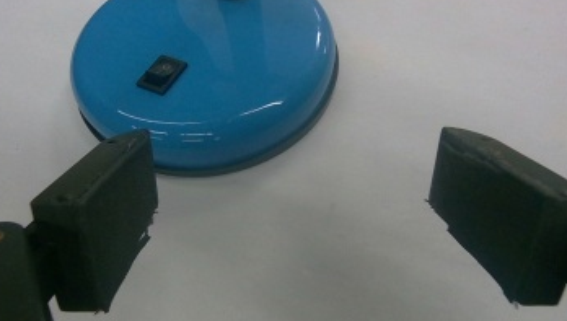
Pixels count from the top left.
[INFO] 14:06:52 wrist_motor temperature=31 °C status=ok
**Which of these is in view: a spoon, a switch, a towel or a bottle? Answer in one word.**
Switch

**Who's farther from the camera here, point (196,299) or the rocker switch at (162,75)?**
rocker switch at (162,75)

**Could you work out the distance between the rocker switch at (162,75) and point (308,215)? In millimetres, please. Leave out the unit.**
91

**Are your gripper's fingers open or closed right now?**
They are open, with a wide gap between them.

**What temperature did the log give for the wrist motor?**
31 °C

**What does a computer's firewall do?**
Filters network traffic to block unwanted connections

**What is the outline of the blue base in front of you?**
Round, like a disc

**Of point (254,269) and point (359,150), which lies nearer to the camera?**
point (254,269)

